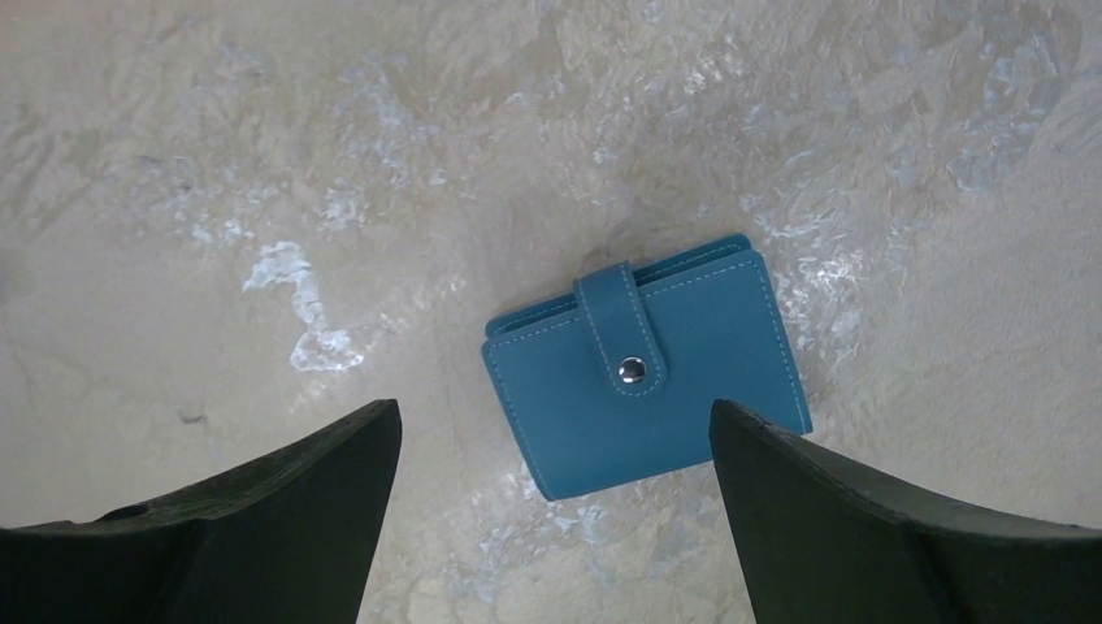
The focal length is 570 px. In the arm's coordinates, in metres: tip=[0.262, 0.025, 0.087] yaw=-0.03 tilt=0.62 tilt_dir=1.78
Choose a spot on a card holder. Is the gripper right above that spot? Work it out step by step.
Card holder: pixel (614, 360)
Going straight down, the gripper lands at: (582, 360)
Gap right in the picture ≈ 0.012 m
Gap up in the picture ≈ 0.001 m
Picture right, in the arm's axes = (cos(yaw), sin(yaw)) = (cos(-0.03), sin(-0.03)) = (1.000, -0.030)
Picture up, in the arm's axes = (-sin(yaw), cos(yaw)) = (0.030, 1.000)
Move = gap right * picture right + gap up * picture up = 0.012 * (1.000, -0.030) + 0.001 * (0.030, 1.000) = (0.012, 0.001) m
Goal = tip + move = (0.262, 0.025) + (0.012, 0.001) = (0.274, 0.026) m
Distance to move = sqrt(0.012^2 + 0.001^2) = 0.012 m
Lined up (within 0.02 m)? 0.012 < 0.02, so yes
